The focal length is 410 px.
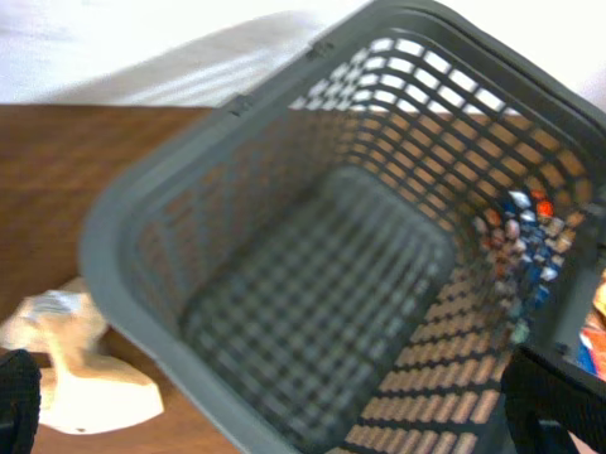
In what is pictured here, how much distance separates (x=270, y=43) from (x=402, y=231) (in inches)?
12.78

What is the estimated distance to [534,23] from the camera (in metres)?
0.610

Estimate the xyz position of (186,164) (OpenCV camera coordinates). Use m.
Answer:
(-0.080, -0.043, 0.279)

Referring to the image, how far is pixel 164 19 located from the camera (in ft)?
1.684

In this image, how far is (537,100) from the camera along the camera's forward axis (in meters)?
0.411

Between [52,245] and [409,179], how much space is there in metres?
0.490

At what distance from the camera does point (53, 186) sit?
538mm

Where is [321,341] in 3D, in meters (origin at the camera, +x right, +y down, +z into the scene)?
(0.022, 0.137, 0.493)

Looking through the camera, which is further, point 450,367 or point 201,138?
point 450,367

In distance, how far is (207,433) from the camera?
445mm

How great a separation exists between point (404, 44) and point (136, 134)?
394 millimetres

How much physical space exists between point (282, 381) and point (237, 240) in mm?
170

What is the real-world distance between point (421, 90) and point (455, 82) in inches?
1.55

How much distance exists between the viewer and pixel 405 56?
45.5 centimetres

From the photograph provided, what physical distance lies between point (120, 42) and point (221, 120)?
0.334 metres

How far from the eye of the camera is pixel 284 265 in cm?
52.8

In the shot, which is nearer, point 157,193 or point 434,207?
point 157,193

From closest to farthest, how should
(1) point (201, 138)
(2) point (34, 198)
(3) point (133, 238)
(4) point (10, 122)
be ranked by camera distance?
(3) point (133, 238) → (1) point (201, 138) → (2) point (34, 198) → (4) point (10, 122)

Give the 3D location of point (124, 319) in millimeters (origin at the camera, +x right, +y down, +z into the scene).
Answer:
(-97, 50, 219)

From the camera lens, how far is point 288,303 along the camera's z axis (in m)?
0.506

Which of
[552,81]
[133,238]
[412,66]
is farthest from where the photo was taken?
[412,66]

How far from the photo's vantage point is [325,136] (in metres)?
0.502

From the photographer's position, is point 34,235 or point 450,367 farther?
point 34,235
